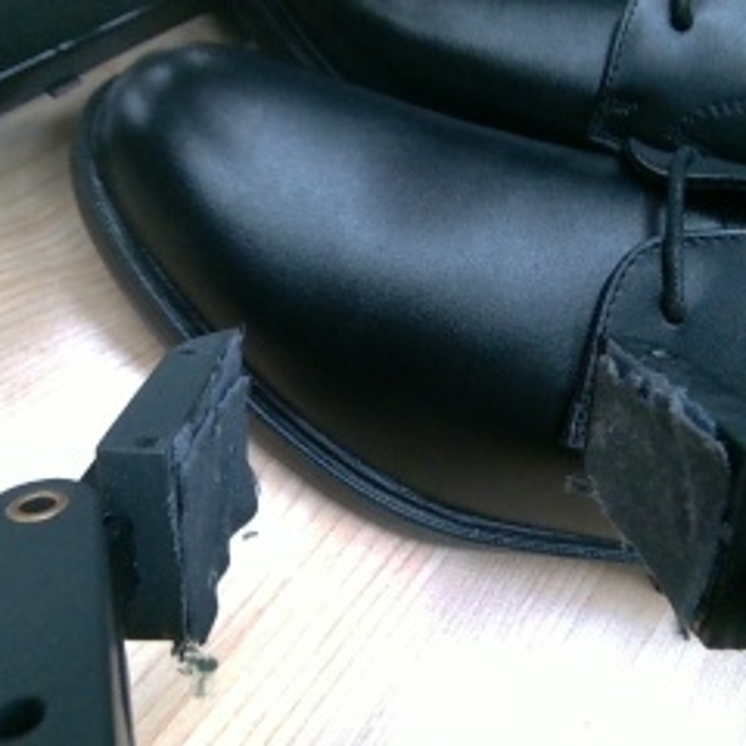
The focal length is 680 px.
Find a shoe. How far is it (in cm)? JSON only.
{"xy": [430, 253], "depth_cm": 15.1}
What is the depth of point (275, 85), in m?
0.161
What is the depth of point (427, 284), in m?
0.151
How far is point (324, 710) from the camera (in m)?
0.161
